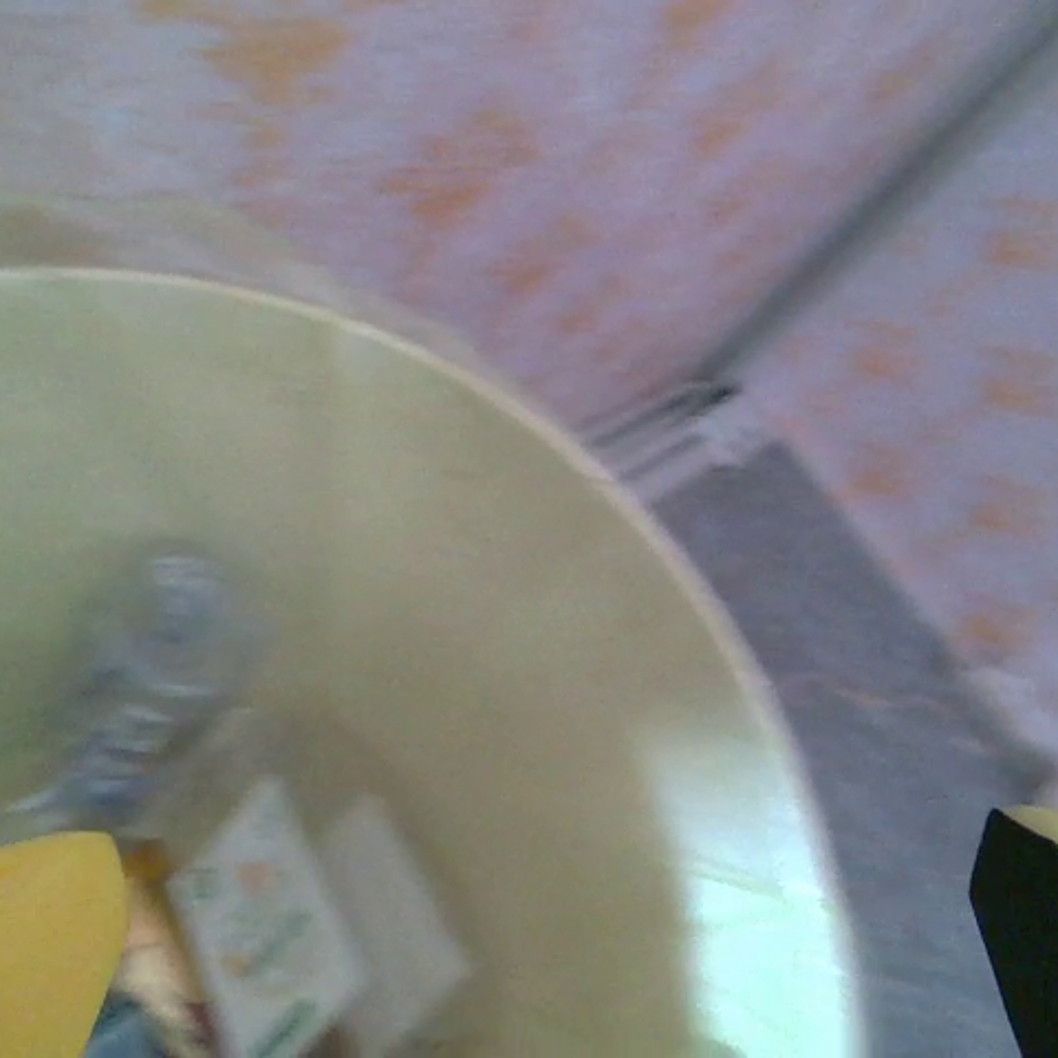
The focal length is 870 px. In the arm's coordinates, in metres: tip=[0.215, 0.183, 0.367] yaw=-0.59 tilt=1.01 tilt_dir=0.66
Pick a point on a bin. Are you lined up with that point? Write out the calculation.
Bin: pixel (560, 706)
Where the gripper would land if lowered vertically: (227, 946)
Error right in the picture ≈ 0.068 m
Error up in the picture ≈ 0.060 m
Picture right, in the arm's axes = (cos(yaw), sin(yaw)) = (cos(-0.59), sin(-0.59)) = (0.831, -0.556)
Picture up, in the arm's axes = (-sin(yaw), cos(yaw)) = (0.556, 0.831)
Move = error right * picture right + error up * picture up = 0.068 * (0.831, -0.556) + 0.060 * (0.556, 0.831) = (0.090, 0.012) m
Target = tip + move = (0.215, 0.183) + (0.090, 0.012) = (0.305, 0.195) m
Length of the move = sqrt(0.090^2 + 0.012^2) = 0.091 m
Lined up (within 0.02 m)? 0.091 >= 0.02, so no
